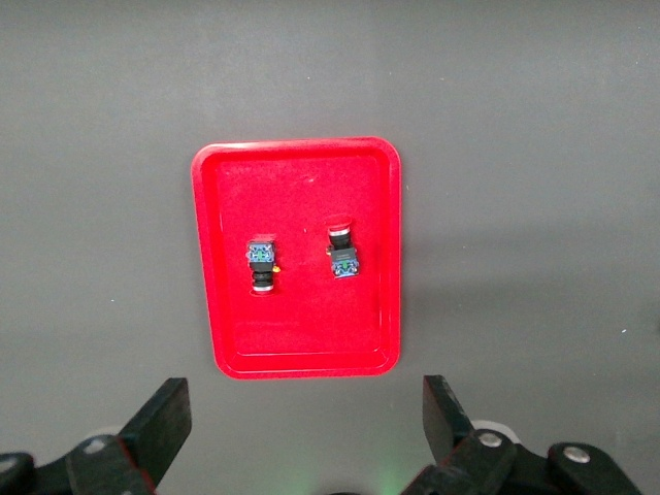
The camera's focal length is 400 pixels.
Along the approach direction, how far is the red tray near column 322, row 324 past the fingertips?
41.7 cm.
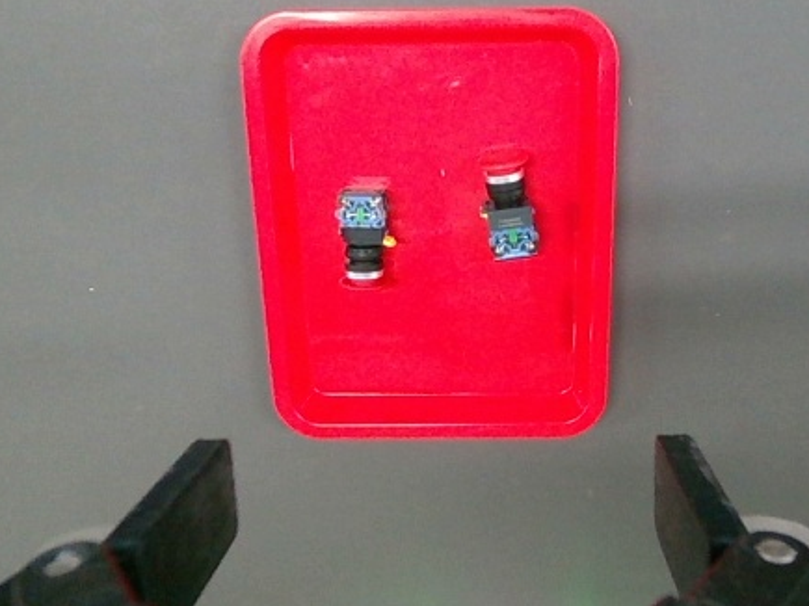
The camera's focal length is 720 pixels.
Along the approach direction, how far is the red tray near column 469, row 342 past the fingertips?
41.7 cm.
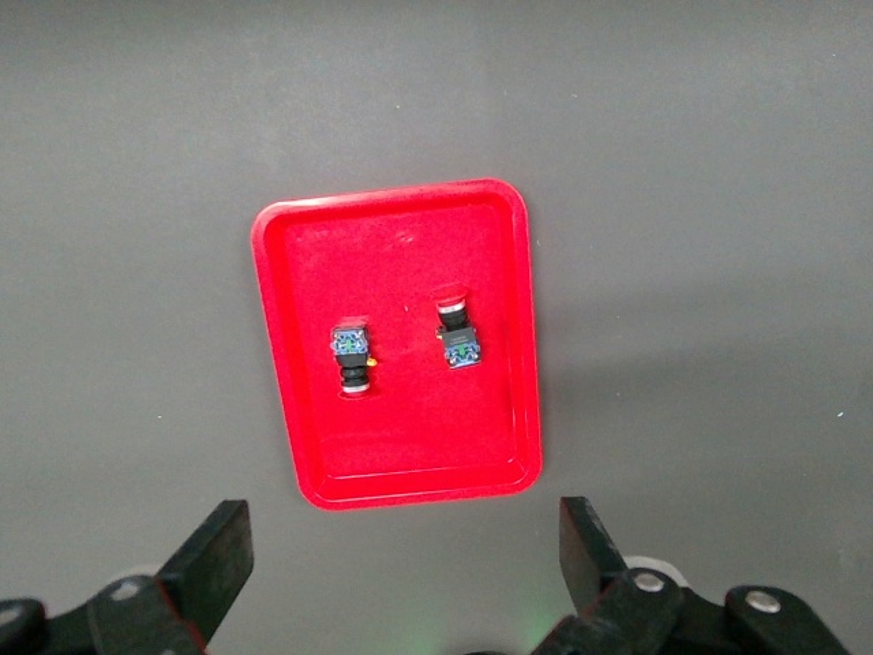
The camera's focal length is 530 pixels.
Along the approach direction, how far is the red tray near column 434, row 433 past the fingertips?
41.6 cm.
